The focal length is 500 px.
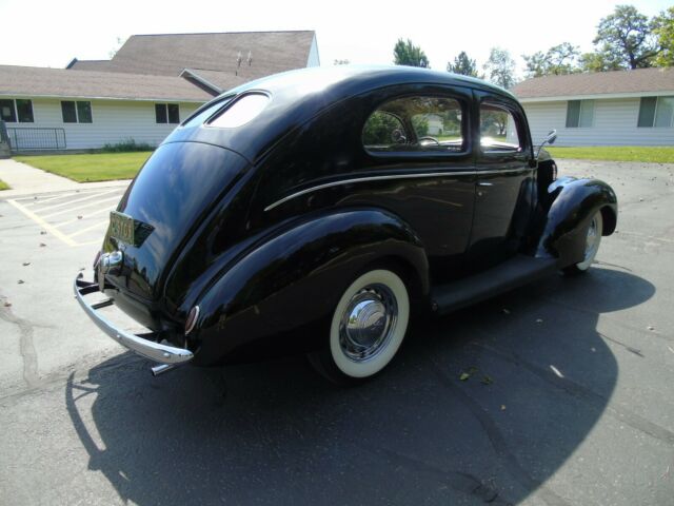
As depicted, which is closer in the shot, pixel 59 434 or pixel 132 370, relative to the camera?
pixel 59 434

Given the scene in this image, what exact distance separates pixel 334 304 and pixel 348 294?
0.15m

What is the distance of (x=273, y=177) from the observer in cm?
281

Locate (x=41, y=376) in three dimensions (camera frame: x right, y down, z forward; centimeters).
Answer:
(-197, 82, 334)

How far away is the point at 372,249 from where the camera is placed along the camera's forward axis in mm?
2912

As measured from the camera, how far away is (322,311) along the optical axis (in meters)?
2.77

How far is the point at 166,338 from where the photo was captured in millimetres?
2668

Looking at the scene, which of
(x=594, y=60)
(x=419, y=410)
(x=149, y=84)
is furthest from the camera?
(x=594, y=60)

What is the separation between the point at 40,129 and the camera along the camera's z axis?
24.0m

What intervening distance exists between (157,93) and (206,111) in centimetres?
2577

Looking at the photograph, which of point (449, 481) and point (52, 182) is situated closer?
point (449, 481)

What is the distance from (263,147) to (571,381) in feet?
8.04

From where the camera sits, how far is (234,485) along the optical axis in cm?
237

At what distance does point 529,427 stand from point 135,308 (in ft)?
7.68

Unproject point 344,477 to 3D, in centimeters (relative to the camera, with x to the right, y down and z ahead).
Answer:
(4, 108, 242)

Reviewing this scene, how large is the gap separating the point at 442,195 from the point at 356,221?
3.24 ft

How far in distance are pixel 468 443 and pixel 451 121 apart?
2400 millimetres

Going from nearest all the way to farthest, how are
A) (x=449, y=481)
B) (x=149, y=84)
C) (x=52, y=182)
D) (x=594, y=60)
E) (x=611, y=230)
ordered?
(x=449, y=481) < (x=611, y=230) < (x=52, y=182) < (x=149, y=84) < (x=594, y=60)

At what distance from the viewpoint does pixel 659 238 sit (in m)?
6.96

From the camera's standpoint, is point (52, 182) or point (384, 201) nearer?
point (384, 201)

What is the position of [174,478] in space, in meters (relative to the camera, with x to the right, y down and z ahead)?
(-0.78, 1.08, 2.41)

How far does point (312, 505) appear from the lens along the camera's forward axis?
2238 millimetres

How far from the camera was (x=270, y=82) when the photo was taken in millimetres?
3467
